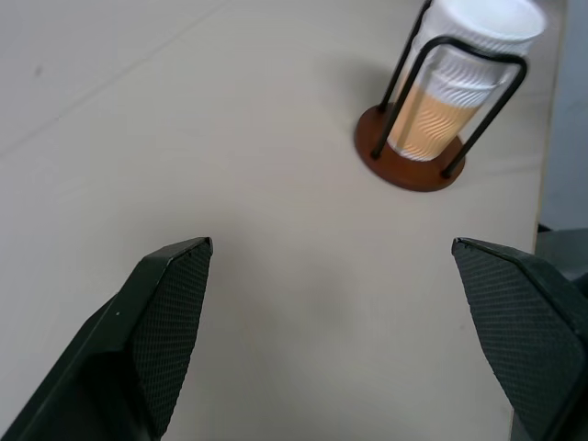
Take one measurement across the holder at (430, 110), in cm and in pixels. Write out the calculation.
True size ≈ 11.6 cm
Endpoints: (387, 180), (471, 45)
Apparent size = sqrt((471 - 387)^2 + (180 - 45)^2) = 159 px
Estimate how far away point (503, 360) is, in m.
0.080
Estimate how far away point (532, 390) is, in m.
0.070
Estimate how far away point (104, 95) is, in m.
0.322
